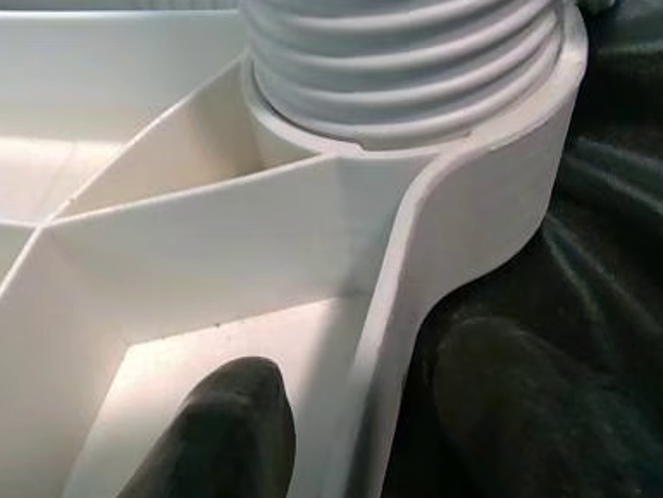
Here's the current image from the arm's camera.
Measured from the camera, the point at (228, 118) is 14.5 cm away.
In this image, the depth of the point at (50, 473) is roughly 11.8 cm.
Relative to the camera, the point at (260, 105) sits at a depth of 12.7 cm.
